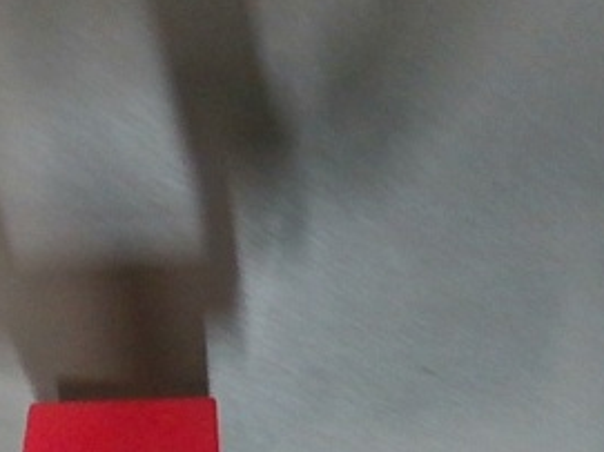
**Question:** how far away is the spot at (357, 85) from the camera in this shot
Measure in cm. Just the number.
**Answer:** 14.7

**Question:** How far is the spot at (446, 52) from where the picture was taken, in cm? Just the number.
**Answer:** 14.6

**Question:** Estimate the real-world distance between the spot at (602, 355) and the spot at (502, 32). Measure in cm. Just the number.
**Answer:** 8.1

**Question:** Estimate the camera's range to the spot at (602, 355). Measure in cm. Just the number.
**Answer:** 19.2

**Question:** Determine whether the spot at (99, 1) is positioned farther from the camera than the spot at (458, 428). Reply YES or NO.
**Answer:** NO

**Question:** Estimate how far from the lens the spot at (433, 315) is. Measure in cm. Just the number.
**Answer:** 17.9

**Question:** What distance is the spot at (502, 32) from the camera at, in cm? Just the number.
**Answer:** 14.5

